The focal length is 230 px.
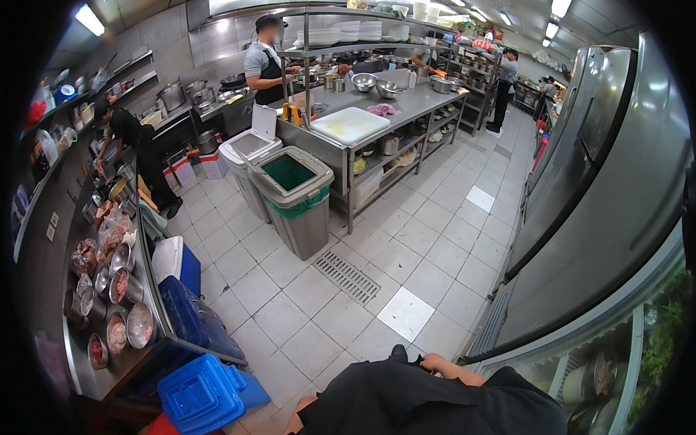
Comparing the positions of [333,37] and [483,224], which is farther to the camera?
[483,224]

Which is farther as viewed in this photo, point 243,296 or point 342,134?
point 243,296

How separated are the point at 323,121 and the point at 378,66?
3855mm

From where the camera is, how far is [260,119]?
169.6 cm

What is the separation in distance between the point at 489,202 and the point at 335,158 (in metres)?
1.978

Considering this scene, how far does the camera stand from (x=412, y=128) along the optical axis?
2.296m

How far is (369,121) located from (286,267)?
1256 mm

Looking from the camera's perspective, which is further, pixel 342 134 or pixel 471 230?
pixel 471 230

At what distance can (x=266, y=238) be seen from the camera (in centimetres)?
193.8

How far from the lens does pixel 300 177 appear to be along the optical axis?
1666mm

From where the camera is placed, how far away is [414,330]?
1.387 metres

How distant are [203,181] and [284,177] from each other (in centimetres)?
203.1

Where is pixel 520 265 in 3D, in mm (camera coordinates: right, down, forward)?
(1141, 318, 1153)

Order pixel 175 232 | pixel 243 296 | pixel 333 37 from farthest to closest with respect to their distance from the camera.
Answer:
pixel 175 232 → pixel 243 296 → pixel 333 37

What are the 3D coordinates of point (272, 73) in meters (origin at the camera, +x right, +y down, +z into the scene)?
(-0.755, -1.412, 1.795)

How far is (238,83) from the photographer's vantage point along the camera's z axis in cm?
267.9

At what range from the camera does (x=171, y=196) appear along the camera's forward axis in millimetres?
2328

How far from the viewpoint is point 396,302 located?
60.36 inches

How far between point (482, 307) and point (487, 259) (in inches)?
19.48

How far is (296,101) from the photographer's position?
1397 mm

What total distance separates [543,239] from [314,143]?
5.203ft

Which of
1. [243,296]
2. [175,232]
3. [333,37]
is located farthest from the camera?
[175,232]

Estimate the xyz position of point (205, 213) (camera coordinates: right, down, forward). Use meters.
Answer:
(-1.663, -0.052, 2.254)
